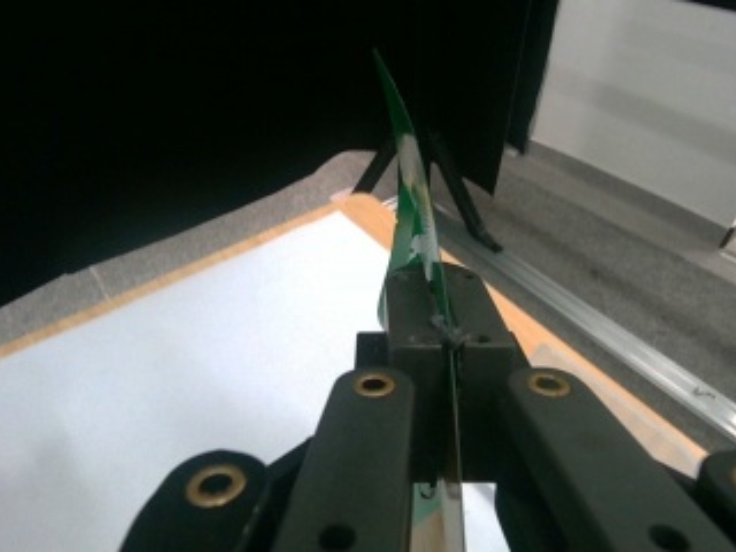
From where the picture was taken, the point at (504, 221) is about 163 centimeters away.
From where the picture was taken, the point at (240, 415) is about 41 centimeters away.
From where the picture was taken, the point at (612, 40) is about 149 centimeters away.
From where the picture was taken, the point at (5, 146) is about 107 centimeters away.
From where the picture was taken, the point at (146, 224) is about 138 centimeters away.
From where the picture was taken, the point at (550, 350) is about 35 centimeters away.
